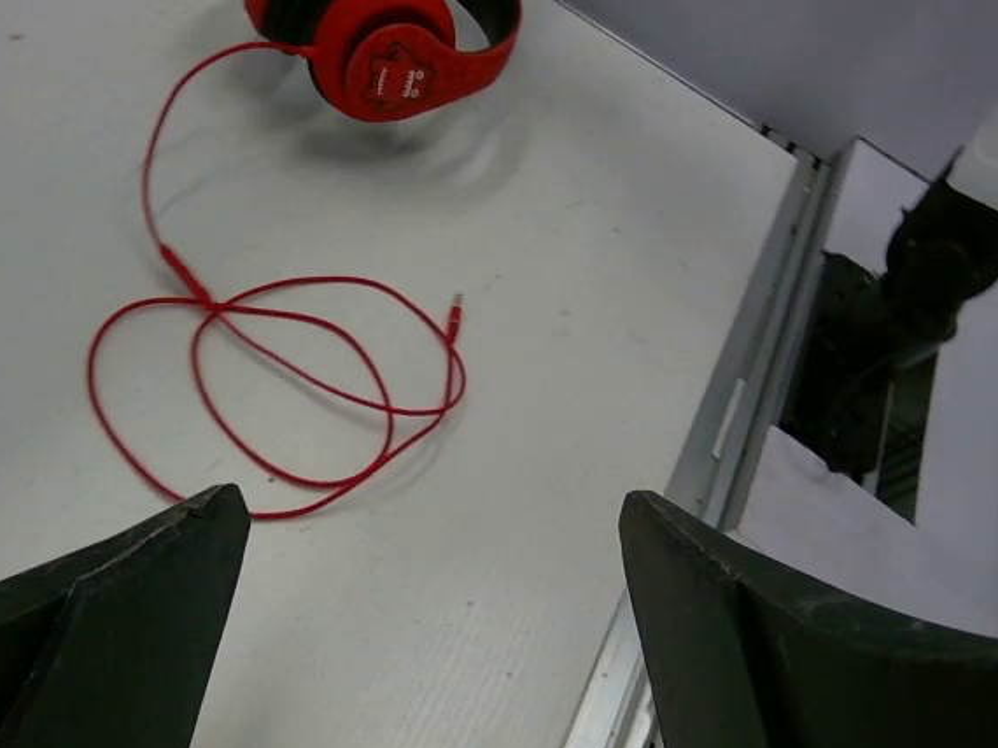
- the headphones @ (387,62) left-right relation to gripper: Left.
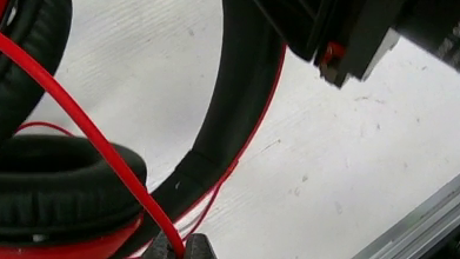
- the ear cup @ (4,97) left-right relation to gripper: Left.
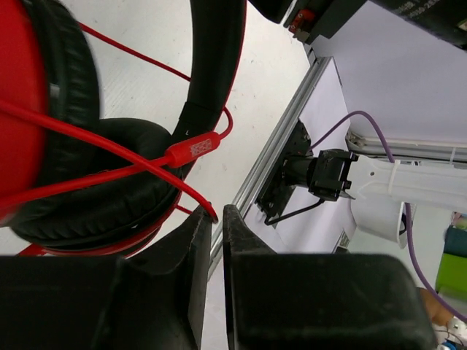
- the red ear cup @ (23,87) left-right relation to gripper: Left.
